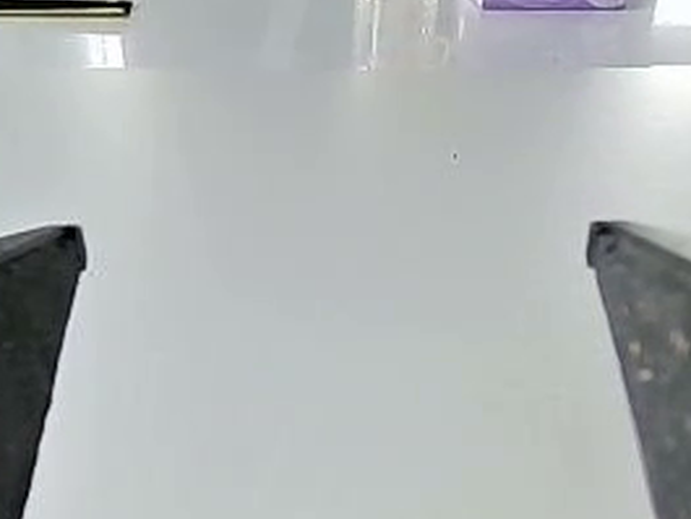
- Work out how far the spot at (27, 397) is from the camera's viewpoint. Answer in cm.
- around 8.9 centimeters
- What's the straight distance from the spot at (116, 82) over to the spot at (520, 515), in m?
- around 0.341 meters
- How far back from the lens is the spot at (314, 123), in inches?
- around 15.9 inches
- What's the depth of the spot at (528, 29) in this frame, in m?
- around 0.562 meters
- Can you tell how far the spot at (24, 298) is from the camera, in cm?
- around 8.9 centimeters
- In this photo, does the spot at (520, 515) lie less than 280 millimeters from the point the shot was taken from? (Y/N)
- Y
